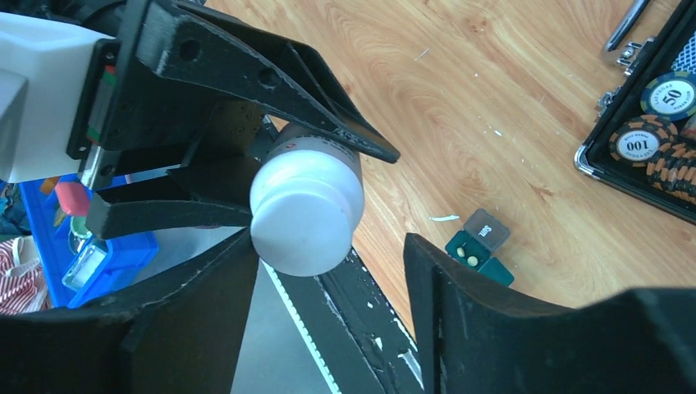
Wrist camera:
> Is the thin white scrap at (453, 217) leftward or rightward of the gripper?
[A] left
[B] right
[B] right
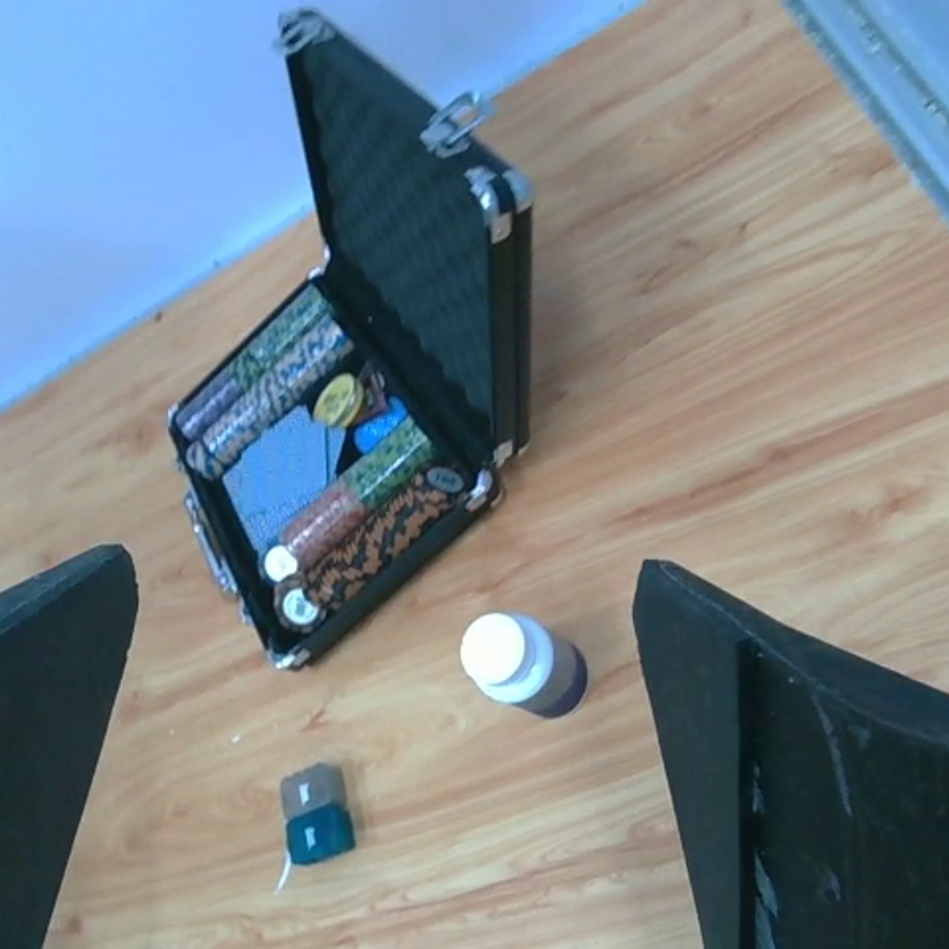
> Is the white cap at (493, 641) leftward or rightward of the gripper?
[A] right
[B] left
[A] right
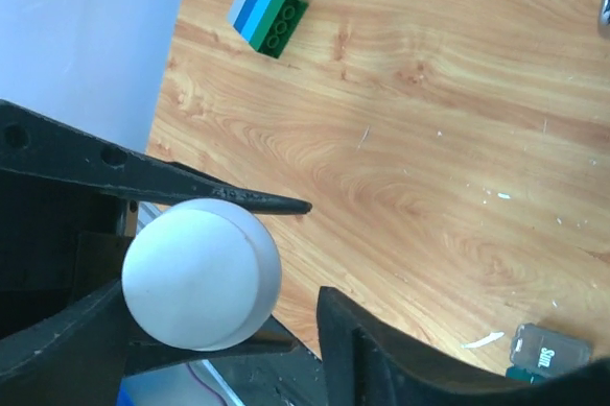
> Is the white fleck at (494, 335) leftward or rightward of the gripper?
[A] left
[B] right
[B] right
